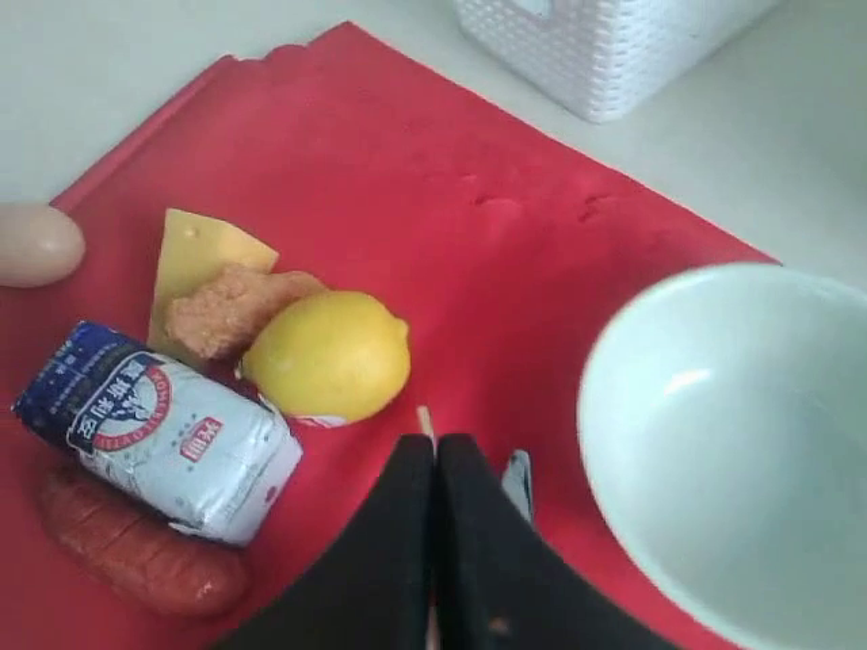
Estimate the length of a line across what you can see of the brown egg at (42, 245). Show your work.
Physical span ≈ 3.8 cm
Edge pixels: (42, 205), (42, 285)
Span in pixels = 285 − 205 = 80 px
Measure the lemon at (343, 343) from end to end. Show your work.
Physical span ≈ 5.7 cm
Edge pixels: (288, 414), (378, 300)
Span in pixels = √((378 − 288)² + (414 − 300)²) = 145 px
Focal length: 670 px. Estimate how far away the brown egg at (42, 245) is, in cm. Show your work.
Depth = focal length × physical span / span in pixels = 670 × 3.8 / 80 = 31.8 cm
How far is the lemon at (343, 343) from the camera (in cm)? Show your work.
Depth = focal length × physical span / span in pixels = 670 × 5.7 / 145 = 26.3 cm
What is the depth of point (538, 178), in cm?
34.2
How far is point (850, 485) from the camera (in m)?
0.253
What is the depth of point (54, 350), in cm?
31.9
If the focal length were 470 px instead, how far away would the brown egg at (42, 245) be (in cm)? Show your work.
Depth = focal length × physical span / span in pixels = 470 × 3.8 / 80 = 22.3 cm
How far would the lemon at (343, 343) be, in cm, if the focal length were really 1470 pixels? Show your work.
Depth = focal length × physical span / span in pixels = 1470 × 5.7 / 145 = 57.8 cm
